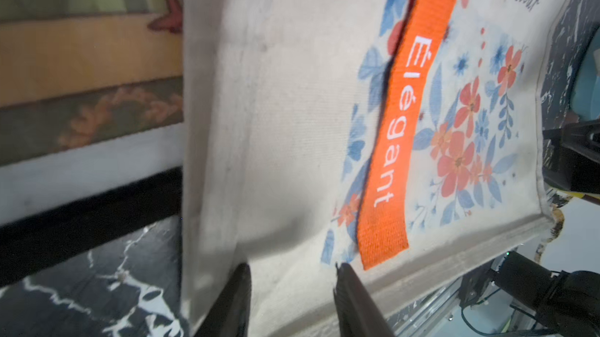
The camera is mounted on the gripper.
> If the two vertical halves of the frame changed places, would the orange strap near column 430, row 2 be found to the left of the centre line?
Yes.
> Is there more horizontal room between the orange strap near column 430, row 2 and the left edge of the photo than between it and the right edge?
Yes.
